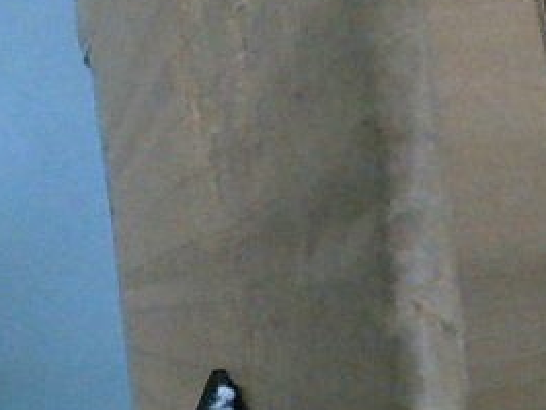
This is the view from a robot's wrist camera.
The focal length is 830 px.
the spot at <300, 191> range from camera:
3 in
the spot at <230, 115> depth (from camera):
3 in
depth at the spot at <462, 220>:
11 in
farther item, the spot at <288, 177> vs the spot at <493, 222>:
The spot at <493, 222>
the spot at <477, 257> depth (from camera):
11 in
